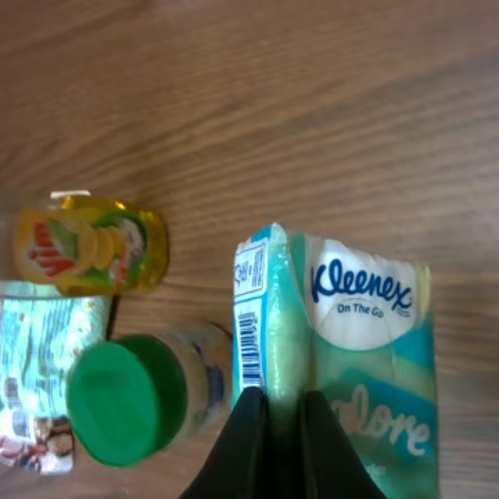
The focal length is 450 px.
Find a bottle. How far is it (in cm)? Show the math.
Location: (71, 244)
Endpoints: (13, 197), (13, 297)
Span in the image = 297 - 197 = 100 px
True span ≈ 5.2 cm
Depth = focal length * true span / span in the image = 450 * 5.2 / 100 = 23.4 cm
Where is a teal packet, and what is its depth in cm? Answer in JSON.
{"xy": [333, 313], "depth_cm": 10.4}
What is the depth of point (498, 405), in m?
0.232
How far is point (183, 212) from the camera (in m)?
0.320
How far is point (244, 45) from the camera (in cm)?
30.3
